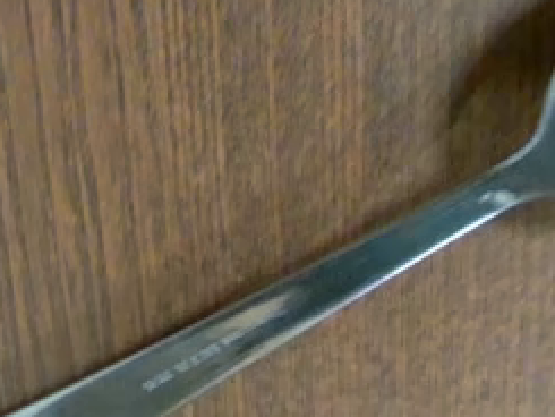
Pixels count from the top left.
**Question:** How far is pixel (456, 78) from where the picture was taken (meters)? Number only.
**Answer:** 0.125

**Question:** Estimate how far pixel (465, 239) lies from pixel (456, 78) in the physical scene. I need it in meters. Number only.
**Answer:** 0.028

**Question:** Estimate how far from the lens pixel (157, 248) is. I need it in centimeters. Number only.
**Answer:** 13.8

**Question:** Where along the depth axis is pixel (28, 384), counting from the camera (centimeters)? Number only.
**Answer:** 14.8

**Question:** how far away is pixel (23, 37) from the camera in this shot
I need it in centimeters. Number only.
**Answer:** 13.0

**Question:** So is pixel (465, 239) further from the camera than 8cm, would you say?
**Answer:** yes

